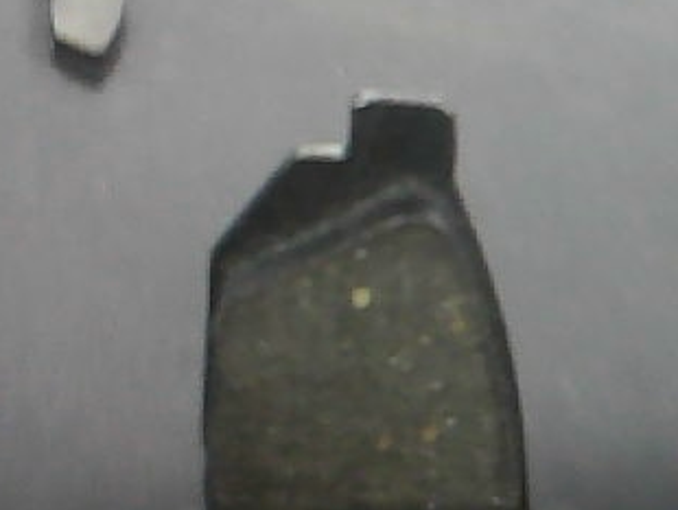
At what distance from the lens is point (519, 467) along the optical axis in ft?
0.369

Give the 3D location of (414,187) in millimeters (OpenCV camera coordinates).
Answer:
(8, -7, 115)

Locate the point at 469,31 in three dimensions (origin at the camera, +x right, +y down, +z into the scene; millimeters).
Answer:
(74, -128, 623)

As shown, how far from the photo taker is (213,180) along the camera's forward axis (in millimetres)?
486

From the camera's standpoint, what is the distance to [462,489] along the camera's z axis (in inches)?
4.40

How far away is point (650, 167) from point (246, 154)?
218 millimetres

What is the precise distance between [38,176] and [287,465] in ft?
1.239

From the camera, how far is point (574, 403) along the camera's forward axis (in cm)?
44.2

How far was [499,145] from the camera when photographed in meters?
0.551

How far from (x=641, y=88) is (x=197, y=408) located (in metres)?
0.352

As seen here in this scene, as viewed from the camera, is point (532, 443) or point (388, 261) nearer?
point (388, 261)

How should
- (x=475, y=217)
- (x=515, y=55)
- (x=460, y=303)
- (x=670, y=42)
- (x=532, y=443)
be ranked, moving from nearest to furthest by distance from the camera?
1. (x=460, y=303)
2. (x=532, y=443)
3. (x=475, y=217)
4. (x=515, y=55)
5. (x=670, y=42)

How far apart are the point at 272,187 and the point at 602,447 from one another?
1.145 feet

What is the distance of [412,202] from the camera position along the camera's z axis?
114 millimetres

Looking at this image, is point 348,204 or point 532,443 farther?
point 532,443

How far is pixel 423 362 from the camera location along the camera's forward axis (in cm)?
11.2

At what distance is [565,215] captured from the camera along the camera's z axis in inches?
20.64

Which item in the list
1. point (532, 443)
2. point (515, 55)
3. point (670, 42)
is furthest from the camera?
point (670, 42)

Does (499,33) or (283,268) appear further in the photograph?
(499,33)

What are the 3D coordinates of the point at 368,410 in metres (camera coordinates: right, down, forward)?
(0.003, 0.016, 0.112)

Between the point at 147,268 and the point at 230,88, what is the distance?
130mm

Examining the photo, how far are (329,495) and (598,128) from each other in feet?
1.643

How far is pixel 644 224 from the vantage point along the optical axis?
0.533m
